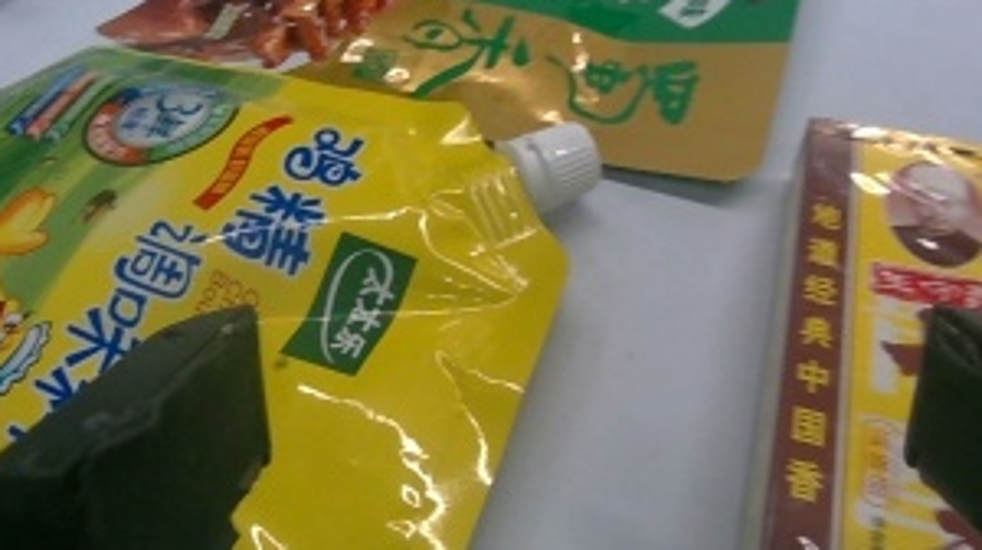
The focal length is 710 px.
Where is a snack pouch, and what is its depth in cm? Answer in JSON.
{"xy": [590, 14], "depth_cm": 24.1}
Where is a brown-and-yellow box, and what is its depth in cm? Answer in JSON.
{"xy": [927, 220], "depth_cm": 15.9}
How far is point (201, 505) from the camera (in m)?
0.075
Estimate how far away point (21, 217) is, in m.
0.175
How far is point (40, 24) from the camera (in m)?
0.271
